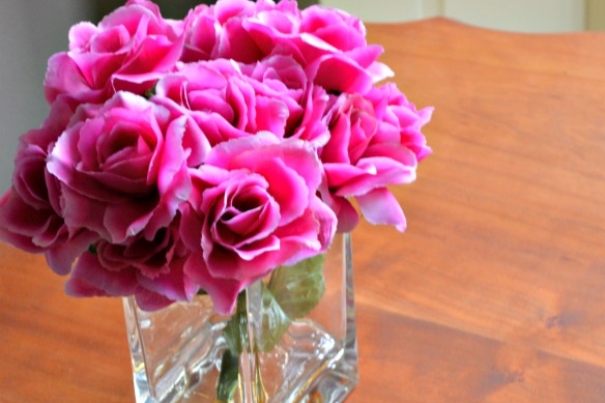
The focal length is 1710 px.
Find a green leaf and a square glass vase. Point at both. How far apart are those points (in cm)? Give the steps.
Green leaf: at (298, 286), depth: about 80.4 cm
Square glass vase: at (247, 367), depth: about 79.8 cm
Offset in the image plane: about 4.5 cm
Depth offset = 80.4 - 79.8 = 0.6 cm
Distance = sqrt(offset in the image plane^2 + depth offset^2) = sqrt(4.5^2 + 0.6^2) = 4.5 cm
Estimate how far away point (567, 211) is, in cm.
99.1
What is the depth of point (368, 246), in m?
0.979
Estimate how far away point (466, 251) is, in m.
0.964
